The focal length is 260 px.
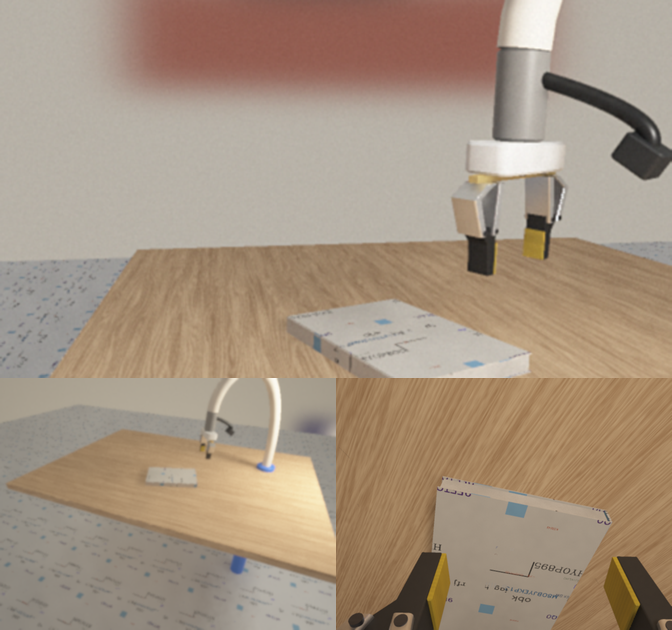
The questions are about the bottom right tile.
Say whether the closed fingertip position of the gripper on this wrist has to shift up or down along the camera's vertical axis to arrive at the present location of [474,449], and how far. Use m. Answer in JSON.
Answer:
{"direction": "up", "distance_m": 0.077}

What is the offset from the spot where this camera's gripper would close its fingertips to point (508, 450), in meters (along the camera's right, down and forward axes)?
(-0.008, -0.076, 0.095)

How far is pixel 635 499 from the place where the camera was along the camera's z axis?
241 mm

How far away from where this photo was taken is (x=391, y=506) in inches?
10.10

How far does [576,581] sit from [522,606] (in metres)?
0.073

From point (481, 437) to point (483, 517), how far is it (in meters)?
0.071

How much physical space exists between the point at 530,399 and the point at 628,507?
0.136m

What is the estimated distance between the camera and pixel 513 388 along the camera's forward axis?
7.59 inches

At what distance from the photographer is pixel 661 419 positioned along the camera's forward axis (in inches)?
7.91

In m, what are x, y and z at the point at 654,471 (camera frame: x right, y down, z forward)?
(0.129, -0.028, 0.225)

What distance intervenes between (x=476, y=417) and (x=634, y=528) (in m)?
0.185

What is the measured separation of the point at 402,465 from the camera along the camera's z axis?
9.10 inches

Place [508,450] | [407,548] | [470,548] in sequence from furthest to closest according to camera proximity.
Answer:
1. [407,548]
2. [470,548]
3. [508,450]

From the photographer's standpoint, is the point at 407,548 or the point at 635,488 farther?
the point at 407,548

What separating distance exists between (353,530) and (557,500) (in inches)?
8.33

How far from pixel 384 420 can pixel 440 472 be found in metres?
0.060

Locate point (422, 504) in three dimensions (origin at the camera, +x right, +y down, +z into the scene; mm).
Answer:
(-78, 1, 254)

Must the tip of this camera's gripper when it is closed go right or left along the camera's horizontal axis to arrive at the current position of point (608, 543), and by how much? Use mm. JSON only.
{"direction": "right", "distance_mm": 97}

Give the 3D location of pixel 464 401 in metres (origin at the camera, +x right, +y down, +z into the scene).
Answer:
(-0.030, -0.078, 0.199)

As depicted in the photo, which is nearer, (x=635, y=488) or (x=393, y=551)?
(x=635, y=488)

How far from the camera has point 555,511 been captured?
9.01 inches

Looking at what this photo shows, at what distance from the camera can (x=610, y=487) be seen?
23.6 cm

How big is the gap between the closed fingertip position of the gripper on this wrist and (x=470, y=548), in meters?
0.140

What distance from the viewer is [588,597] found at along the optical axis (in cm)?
32.1

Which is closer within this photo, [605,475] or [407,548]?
[605,475]

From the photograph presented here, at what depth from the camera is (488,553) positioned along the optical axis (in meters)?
0.260

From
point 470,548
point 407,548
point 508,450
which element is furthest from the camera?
point 407,548
